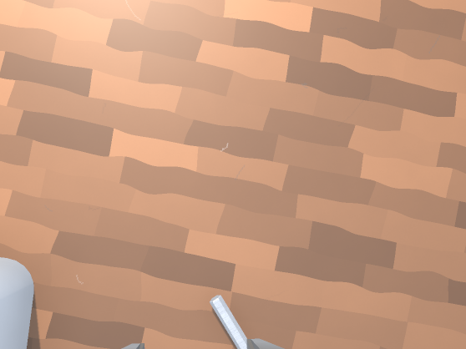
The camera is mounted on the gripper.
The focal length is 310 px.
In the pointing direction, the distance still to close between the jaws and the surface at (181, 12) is 1.6 in.
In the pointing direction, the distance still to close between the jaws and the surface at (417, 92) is 1.6 in.
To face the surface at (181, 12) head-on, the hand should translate 0.3 in left and 7.3 in up.
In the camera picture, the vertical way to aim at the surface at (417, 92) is up.
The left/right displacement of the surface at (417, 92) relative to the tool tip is 5.5 in right.
